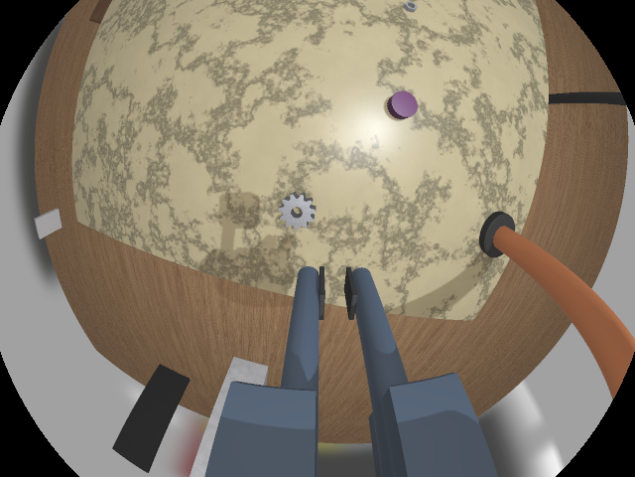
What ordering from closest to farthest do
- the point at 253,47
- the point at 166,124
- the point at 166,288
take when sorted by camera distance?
the point at 253,47 → the point at 166,124 → the point at 166,288

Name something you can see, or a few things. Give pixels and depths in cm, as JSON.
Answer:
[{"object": "gear", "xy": [294, 216], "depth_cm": 29.8}, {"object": "cap", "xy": [402, 104], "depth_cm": 22.3}]

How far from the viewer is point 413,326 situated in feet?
4.050

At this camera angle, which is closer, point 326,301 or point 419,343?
point 326,301

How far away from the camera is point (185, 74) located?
22.5cm

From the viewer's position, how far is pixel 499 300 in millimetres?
1146

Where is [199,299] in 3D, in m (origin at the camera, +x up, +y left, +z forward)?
(-0.418, 0.806, 1.241)

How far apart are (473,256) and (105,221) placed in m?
0.848

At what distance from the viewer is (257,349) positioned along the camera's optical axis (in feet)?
4.580

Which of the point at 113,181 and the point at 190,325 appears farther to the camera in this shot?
the point at 190,325

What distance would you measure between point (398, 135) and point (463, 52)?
219 millimetres

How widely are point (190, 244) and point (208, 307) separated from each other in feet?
3.760

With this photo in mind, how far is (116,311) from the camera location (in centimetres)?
149.0

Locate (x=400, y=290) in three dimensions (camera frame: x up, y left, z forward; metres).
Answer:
(-0.096, -0.153, 0.359)

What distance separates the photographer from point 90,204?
0.323m

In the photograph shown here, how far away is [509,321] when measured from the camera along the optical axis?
4.075ft

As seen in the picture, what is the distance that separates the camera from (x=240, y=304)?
4.013ft

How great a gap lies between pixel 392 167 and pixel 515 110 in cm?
29.9
